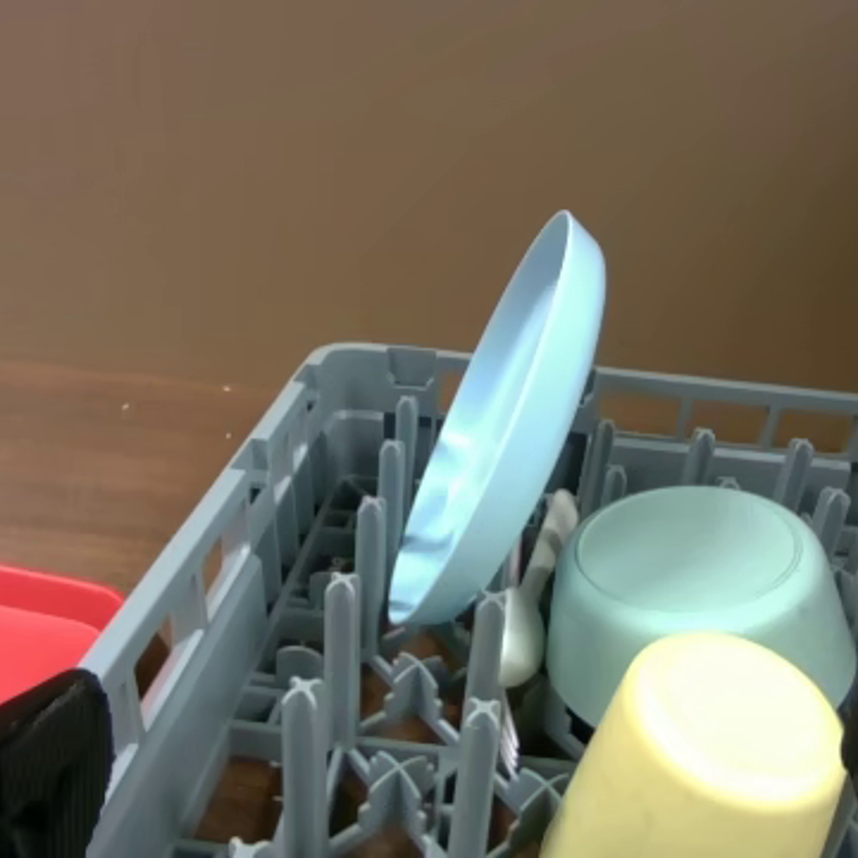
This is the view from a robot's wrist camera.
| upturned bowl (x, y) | x=701, y=594 |
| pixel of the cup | x=713, y=751 |
